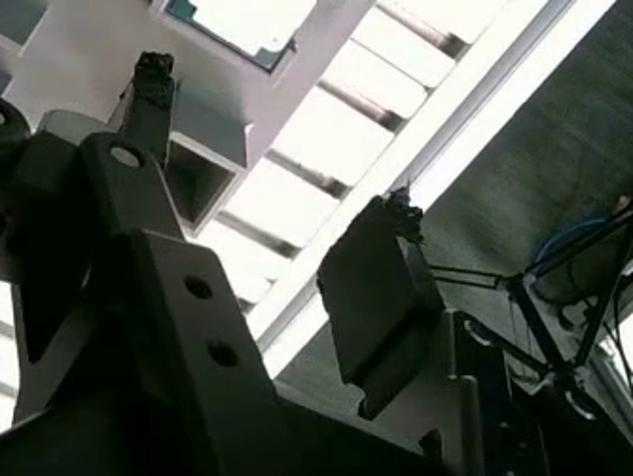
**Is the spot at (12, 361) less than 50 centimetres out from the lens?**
yes

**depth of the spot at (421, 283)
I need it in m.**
Somewhere near 0.137 metres.

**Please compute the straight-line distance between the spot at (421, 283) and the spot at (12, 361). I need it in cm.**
Close to 31.5 centimetres.

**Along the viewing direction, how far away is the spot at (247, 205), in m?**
Somewhere near 0.349 metres.

